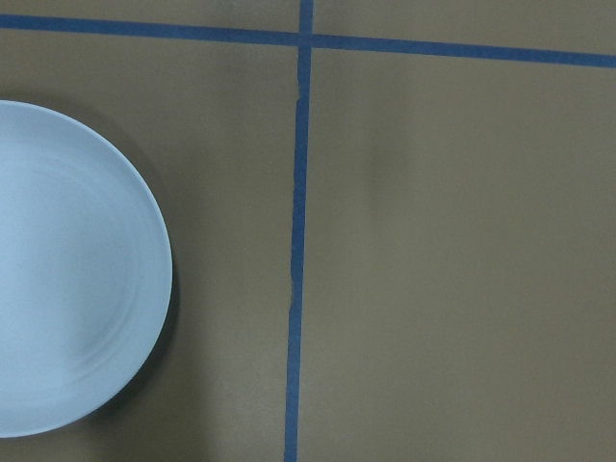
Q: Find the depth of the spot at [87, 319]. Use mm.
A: 328
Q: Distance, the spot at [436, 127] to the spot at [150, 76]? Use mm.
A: 221
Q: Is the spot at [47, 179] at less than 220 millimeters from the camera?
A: Nope.
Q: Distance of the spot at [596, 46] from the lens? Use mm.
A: 360
